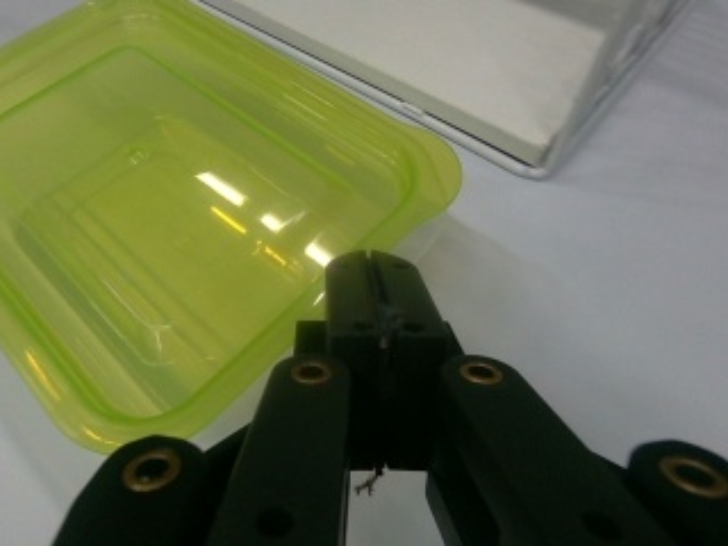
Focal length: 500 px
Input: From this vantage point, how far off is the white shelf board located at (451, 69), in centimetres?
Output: The camera is 20.3 centimetres from the white shelf board located at (451, 69).
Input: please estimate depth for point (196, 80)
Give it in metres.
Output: Maybe 0.206 metres.
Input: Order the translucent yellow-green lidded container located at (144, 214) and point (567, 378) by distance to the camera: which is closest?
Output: Should be point (567, 378).
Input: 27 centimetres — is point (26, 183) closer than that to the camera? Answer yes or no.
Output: yes
